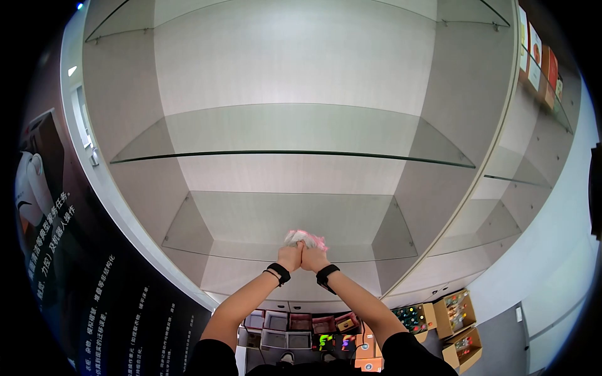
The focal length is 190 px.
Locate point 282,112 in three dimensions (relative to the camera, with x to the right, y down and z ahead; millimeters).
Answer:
(-92, -256, 586)

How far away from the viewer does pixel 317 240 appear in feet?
2.04

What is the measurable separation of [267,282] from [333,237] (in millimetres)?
737

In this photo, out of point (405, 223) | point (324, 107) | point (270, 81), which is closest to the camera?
point (270, 81)

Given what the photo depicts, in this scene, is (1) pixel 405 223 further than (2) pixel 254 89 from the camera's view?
Yes

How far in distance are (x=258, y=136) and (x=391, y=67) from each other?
51.7 centimetres

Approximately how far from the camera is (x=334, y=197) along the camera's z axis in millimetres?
874

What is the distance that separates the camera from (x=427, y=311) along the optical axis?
109.8 centimetres

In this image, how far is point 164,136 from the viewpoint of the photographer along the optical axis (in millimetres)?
560

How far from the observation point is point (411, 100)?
0.56 m

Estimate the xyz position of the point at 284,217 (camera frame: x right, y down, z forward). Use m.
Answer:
(-0.135, 0.131, 0.965)

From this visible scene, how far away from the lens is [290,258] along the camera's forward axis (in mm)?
501

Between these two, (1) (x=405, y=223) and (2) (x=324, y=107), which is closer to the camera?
(2) (x=324, y=107)

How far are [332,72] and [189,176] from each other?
0.72 m

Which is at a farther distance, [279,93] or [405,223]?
[405,223]

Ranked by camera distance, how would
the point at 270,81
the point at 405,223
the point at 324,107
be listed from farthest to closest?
the point at 405,223 → the point at 324,107 → the point at 270,81

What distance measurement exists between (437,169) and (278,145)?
0.54 metres

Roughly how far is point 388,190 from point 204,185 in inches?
33.11

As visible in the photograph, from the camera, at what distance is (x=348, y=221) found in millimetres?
1008

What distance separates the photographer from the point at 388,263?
88.3 centimetres

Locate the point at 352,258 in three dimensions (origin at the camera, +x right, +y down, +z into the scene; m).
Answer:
(0.291, 0.467, 1.269)

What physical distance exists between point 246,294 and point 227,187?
55.7 centimetres

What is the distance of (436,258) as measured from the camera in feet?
3.64
